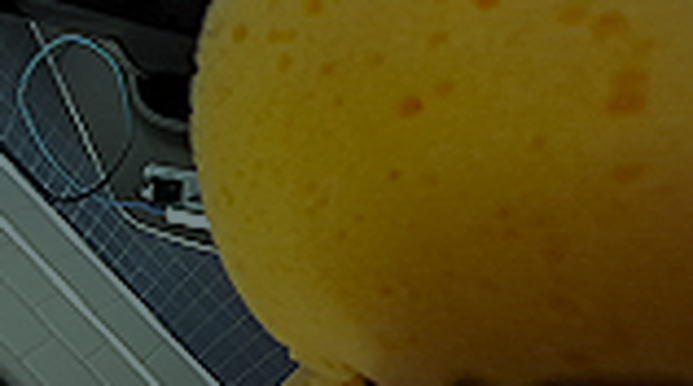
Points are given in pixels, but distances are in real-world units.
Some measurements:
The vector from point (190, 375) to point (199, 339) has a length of 0.097 meters.
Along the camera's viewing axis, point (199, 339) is 0.993 meters out.
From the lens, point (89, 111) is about 0.443 meters away.
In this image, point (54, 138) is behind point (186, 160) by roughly 0.431 meters.
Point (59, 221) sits 0.981 meters from the camera.
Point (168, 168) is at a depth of 0.428 meters.
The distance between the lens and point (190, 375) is 0.994 meters.
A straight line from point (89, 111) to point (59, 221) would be 0.719 meters long.
